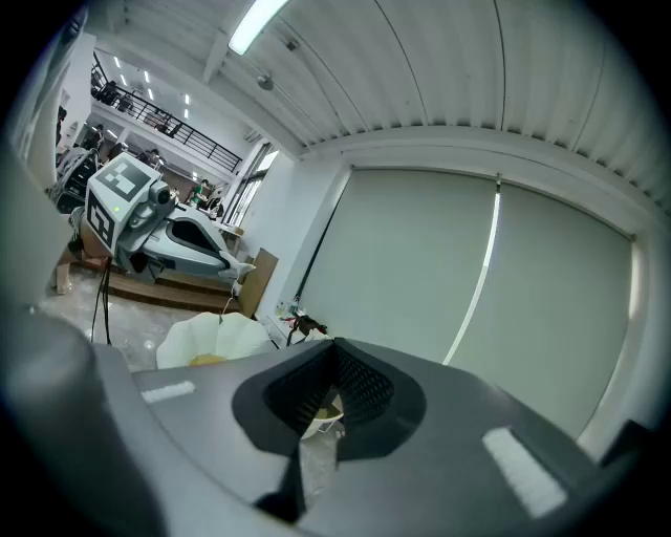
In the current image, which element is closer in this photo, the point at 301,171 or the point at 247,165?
the point at 301,171

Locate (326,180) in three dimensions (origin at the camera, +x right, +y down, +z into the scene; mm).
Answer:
(-135, -1113, 1981)

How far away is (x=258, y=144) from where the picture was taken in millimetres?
6099

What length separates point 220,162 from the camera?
605.9 cm

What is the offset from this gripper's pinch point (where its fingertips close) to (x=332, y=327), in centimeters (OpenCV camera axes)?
(-3.4, 62.8, 152.0)

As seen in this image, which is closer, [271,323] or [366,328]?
[366,328]

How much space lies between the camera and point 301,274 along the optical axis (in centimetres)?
204.1

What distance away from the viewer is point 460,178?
3.842 ft

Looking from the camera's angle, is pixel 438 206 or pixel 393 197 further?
pixel 393 197

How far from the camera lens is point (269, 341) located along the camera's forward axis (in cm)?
123.4

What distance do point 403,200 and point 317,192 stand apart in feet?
3.69

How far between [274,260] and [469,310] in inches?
89.82

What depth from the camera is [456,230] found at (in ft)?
3.72

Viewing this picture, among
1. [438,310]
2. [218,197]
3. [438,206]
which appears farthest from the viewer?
[218,197]

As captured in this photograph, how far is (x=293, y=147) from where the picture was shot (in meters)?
2.36

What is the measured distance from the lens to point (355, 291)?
5.188 ft

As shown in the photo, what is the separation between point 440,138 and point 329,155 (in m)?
1.57

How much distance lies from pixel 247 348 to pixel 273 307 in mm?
812

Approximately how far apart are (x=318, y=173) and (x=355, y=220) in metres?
1.02

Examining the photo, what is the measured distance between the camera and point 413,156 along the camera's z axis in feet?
4.65

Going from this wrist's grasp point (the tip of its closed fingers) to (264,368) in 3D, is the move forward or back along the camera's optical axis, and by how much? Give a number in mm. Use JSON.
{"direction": "back", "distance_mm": 47}

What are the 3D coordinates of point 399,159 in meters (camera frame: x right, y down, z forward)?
(0.714, -1.177, 1.539)

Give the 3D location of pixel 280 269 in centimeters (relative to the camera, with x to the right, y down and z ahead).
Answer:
(-74.7, 6.6, 204.2)

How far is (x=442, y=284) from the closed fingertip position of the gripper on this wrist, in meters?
1.33

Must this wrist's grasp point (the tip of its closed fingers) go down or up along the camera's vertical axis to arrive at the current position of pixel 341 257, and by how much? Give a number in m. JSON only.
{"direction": "up", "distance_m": 0.128}

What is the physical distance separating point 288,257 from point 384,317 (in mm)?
1346

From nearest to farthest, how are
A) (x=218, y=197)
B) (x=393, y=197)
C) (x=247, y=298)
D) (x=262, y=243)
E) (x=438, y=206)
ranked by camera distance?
(x=438, y=206)
(x=393, y=197)
(x=247, y=298)
(x=262, y=243)
(x=218, y=197)
